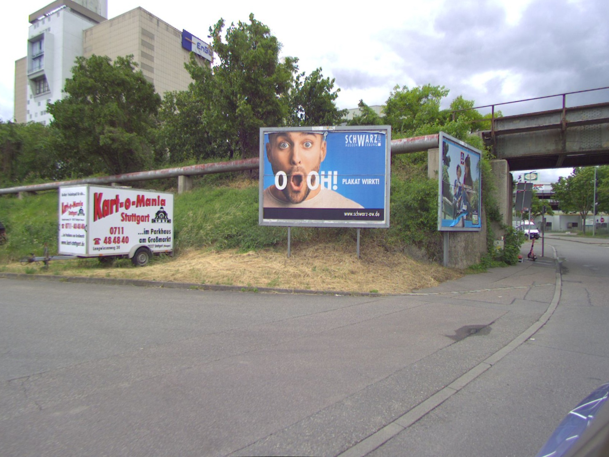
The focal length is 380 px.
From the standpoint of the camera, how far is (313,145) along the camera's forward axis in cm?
1110

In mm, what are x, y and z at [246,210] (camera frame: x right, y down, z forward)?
(-2070, -632, 13313)

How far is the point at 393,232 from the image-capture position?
12.0 m

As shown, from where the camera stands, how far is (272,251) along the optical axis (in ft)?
38.3

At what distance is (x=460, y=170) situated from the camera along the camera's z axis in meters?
12.9

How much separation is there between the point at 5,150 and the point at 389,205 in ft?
141

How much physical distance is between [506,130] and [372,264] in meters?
10.4

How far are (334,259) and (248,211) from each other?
420 cm

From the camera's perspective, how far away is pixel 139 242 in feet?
37.0

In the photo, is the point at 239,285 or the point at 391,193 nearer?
the point at 239,285

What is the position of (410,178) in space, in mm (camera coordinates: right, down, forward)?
(3804, -1757, 13998)

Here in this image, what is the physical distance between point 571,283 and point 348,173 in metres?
7.39

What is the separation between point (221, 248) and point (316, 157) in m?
4.18

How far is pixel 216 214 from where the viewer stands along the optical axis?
13539 millimetres

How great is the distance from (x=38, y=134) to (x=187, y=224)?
44144 mm

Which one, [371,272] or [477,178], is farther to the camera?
[477,178]

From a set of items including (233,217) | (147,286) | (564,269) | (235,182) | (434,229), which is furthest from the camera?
(235,182)

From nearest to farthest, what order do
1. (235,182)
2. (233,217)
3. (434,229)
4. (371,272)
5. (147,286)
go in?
(147,286), (371,272), (434,229), (233,217), (235,182)

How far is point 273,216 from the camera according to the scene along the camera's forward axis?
36.9 feet

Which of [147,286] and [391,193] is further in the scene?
[391,193]

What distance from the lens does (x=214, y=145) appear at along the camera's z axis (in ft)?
111

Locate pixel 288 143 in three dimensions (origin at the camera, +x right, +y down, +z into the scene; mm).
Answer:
(-492, -2416, 11188)

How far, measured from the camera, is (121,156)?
84.9 ft
